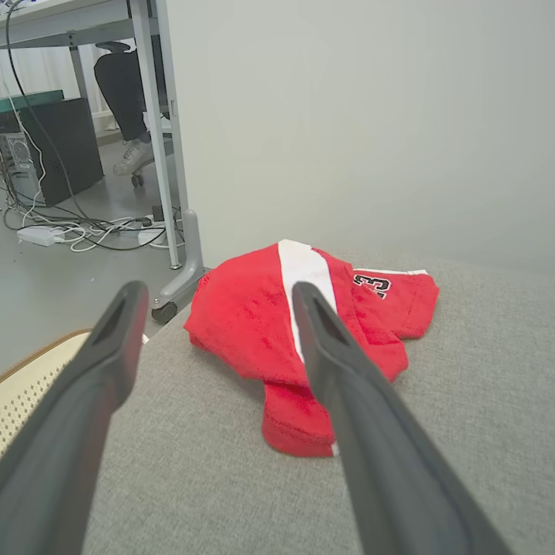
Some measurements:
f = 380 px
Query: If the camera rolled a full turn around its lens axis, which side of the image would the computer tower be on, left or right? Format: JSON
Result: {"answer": "left"}
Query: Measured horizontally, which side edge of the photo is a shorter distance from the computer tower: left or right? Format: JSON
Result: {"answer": "left"}
